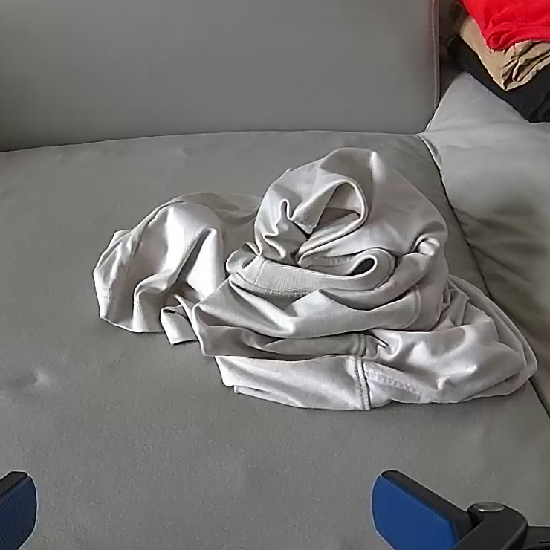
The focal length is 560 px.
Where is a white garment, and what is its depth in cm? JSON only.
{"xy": [320, 296], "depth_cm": 34.0}
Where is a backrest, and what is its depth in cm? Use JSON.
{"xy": [163, 32], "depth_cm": 58.9}
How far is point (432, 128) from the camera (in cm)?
61.2
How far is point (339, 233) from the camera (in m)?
0.36
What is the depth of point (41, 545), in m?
0.27
